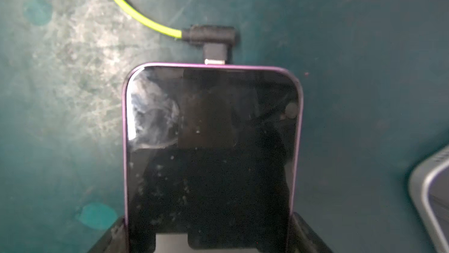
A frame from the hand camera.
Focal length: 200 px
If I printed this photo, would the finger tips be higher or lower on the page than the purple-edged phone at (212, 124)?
Lower.
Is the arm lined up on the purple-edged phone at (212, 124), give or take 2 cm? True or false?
False.
